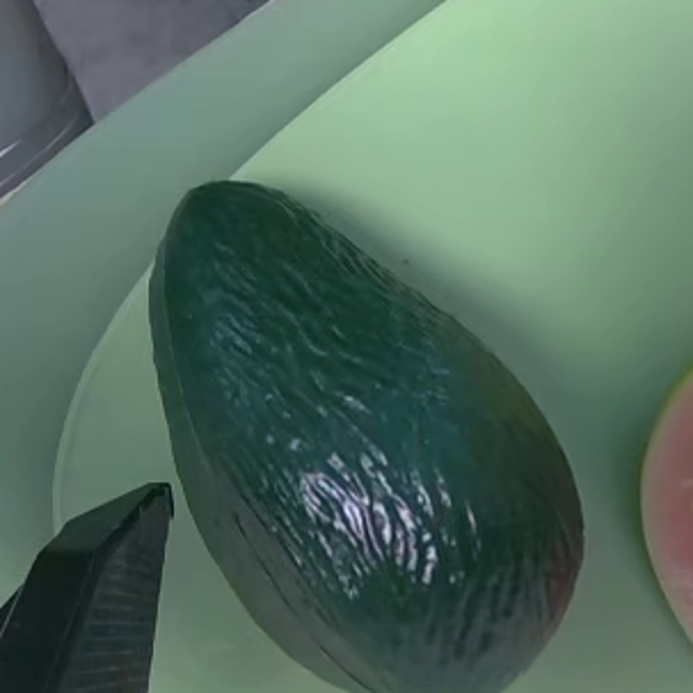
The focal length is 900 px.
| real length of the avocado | 0.089 m. |
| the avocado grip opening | 0.055 m. |
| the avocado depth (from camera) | 0.131 m. |
